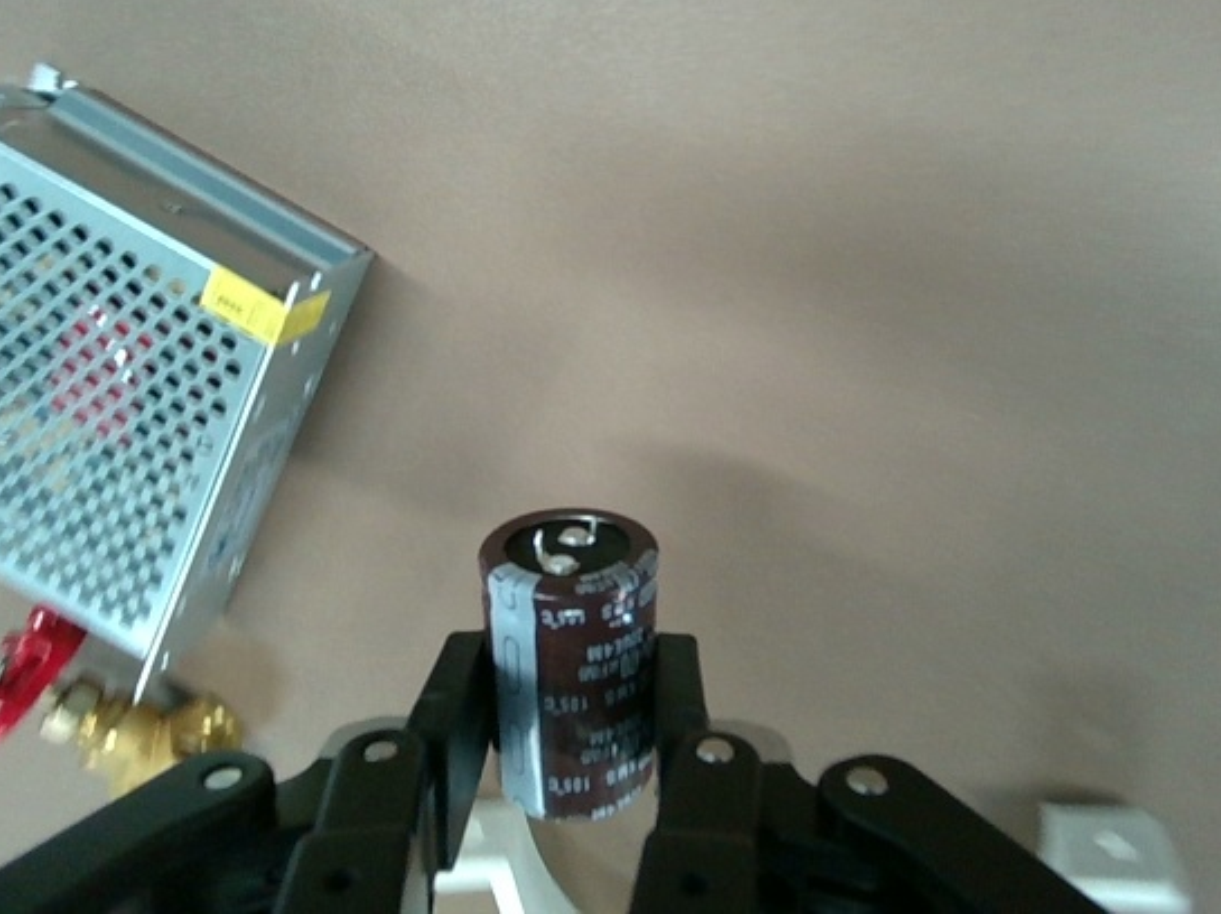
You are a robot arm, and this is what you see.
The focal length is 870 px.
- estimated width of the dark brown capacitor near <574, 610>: 3 centimeters
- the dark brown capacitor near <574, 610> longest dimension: 5 centimeters
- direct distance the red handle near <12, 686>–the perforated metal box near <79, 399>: 10 centimeters
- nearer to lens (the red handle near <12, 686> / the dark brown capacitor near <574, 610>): the dark brown capacitor
